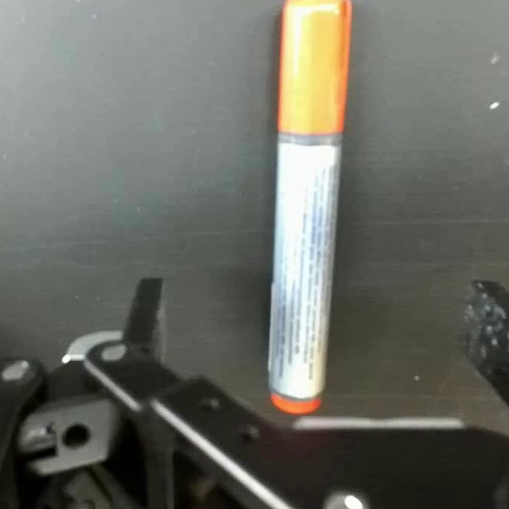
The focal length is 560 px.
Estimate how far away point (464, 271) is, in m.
0.185
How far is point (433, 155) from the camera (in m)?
0.172
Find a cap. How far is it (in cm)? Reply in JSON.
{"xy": [313, 62], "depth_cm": 15.0}
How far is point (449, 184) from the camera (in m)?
0.175
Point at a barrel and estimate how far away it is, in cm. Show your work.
Location: (303, 265)
Endpoints: (275, 200), (337, 203)
Size in pixels = sqrt((337 - 275)^2 + (203 - 200)^2) = 62 px
True size ≈ 1.8 cm
Depth = focal length * true size / size in pixels = 560 * 1.8 / 62 = 16.3 cm
